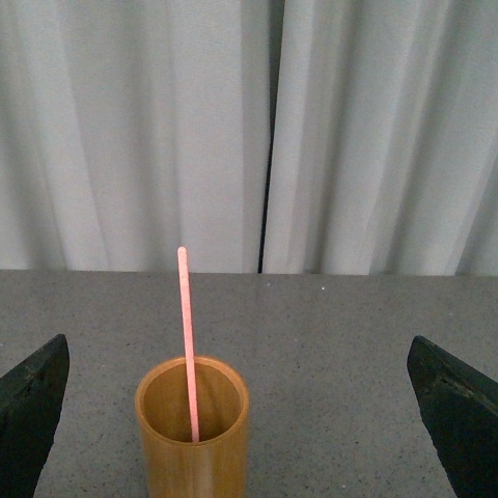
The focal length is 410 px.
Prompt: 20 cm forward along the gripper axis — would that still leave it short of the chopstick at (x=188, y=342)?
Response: No

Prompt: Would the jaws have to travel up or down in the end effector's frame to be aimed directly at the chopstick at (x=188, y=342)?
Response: down

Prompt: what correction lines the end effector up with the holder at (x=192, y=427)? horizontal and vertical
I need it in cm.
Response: 1.2 to the left and 20.8 down

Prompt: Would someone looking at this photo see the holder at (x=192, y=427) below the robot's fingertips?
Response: Yes

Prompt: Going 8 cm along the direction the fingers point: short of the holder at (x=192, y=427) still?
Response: Yes

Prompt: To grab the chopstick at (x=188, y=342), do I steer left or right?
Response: left

